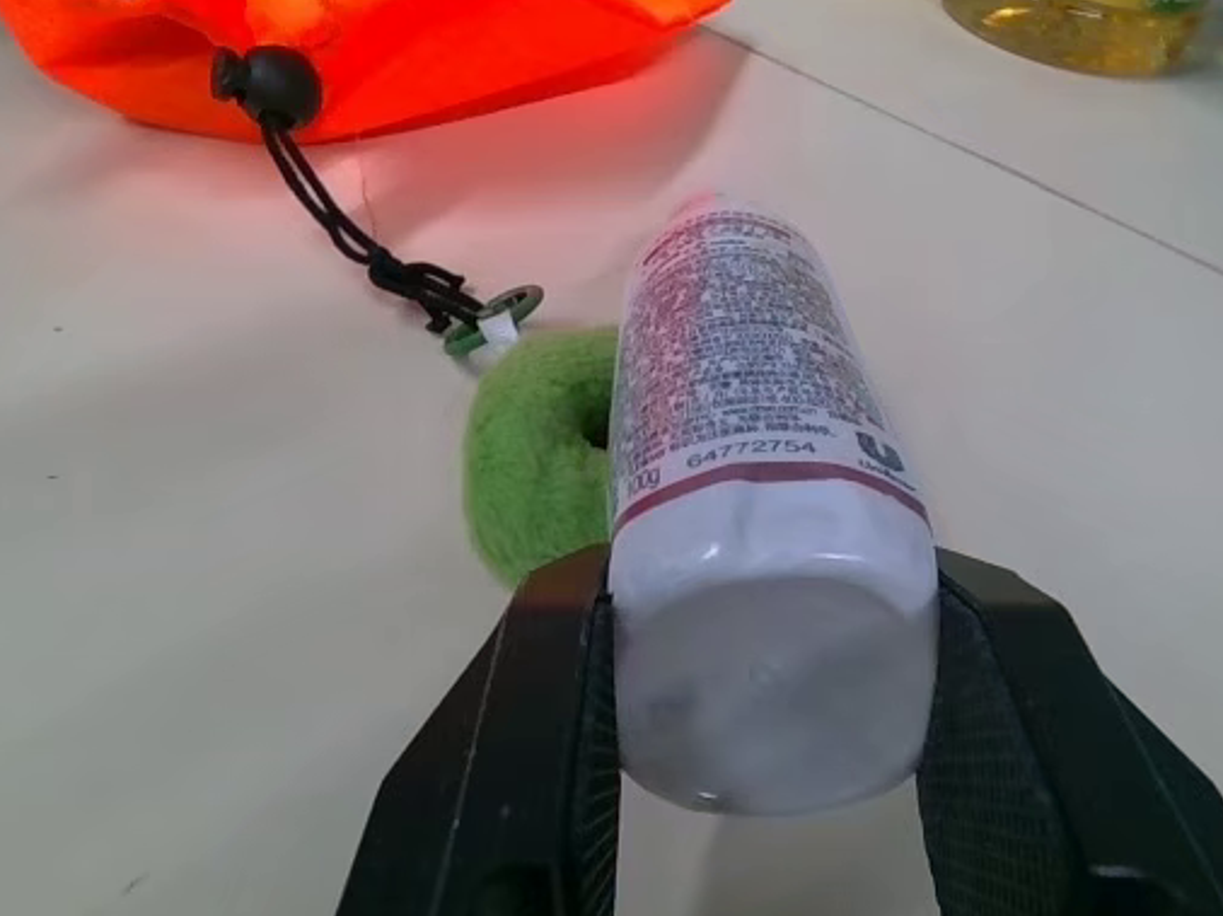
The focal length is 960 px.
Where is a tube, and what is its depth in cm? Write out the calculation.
Location: (745, 416)
Endpoints: (612, 509), (926, 509)
Span in pixels = 926 - 612 = 314 px
Actual span ≈ 2.8 cm
Distance from the camera = focal length × actual span / span in pixels = 960 × 2.8 / 314 = 8.6 cm
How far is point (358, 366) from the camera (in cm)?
18.3
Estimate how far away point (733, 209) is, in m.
0.14
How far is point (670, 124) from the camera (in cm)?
26.9
